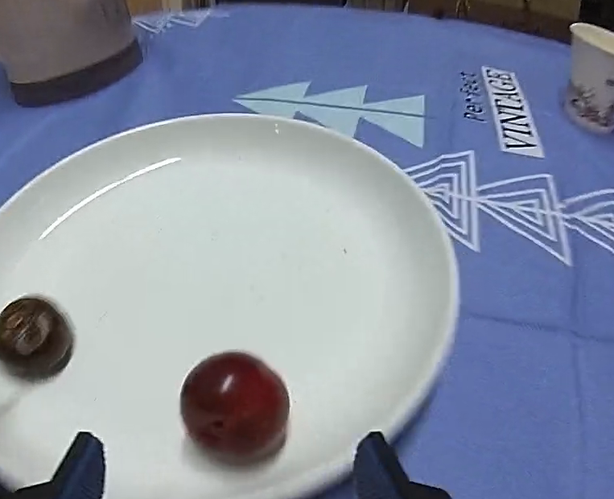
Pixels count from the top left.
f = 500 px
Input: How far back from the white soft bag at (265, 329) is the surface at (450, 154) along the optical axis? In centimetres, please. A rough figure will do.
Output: white soft bag not visible
Input: How much distance separates the camera from the white plate at (236, 208)? In centimetres, please. A rough figure will do.
Output: 29 centimetres
Input: I'd like the distance from the camera to the paper cup. In centimetres, please. A rough figure will do.
Output: 35 centimetres
Input: Is a red plum in the frame?
Output: yes
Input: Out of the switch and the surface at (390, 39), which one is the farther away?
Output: switch not visible
